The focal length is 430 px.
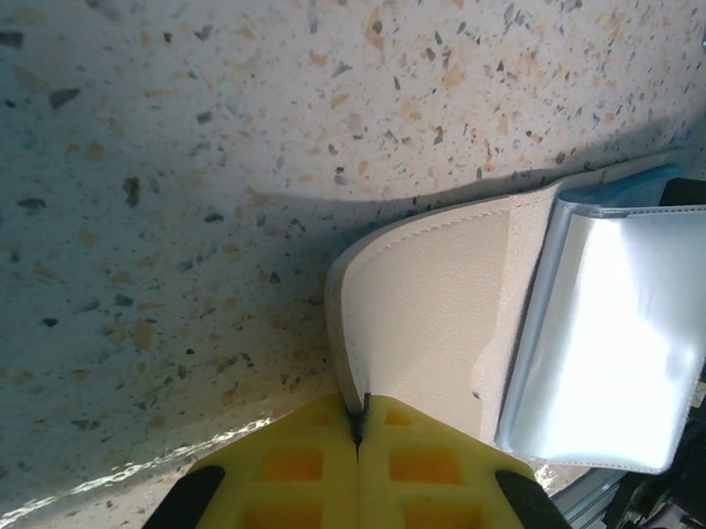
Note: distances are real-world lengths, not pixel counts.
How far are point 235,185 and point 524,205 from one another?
0.075 m

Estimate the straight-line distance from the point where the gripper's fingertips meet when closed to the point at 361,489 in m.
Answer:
0.036

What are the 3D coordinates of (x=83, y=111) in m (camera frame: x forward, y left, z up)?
(0.055, 0.035, 0.020)

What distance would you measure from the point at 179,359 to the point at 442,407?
0.262 ft

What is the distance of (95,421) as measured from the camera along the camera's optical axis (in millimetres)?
74

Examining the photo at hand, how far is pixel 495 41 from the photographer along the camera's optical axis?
87 mm

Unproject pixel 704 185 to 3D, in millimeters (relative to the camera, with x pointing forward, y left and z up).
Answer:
(140, -116, 26)

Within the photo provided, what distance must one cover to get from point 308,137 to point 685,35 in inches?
4.88

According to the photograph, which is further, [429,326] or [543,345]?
[543,345]

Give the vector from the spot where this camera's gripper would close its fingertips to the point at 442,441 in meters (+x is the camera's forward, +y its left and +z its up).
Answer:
(-0.024, -0.013, 0.005)

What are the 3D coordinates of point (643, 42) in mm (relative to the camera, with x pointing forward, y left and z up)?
(114, -78, 60)

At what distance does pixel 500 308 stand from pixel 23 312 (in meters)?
0.109

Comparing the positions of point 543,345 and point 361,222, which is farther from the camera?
point 543,345

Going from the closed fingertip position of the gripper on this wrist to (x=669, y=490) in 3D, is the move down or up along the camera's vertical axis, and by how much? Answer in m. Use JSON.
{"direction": "down", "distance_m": 0.157}

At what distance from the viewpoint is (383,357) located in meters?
0.104

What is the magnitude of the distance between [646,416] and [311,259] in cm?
13.5

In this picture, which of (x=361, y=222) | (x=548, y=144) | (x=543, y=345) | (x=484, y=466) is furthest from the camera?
(x=543, y=345)

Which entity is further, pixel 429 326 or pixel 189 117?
pixel 429 326

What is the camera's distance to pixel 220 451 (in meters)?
0.066

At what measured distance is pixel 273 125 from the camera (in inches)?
2.74

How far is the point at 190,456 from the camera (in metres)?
0.088

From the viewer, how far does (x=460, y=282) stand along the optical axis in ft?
0.360

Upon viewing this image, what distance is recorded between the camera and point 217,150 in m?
0.067

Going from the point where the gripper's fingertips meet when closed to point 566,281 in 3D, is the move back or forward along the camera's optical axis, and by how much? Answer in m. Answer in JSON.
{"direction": "forward", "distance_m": 0.029}

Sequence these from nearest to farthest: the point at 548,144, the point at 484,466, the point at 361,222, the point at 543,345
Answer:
the point at 484,466 → the point at 361,222 → the point at 548,144 → the point at 543,345

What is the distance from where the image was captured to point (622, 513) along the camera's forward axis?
32.9cm
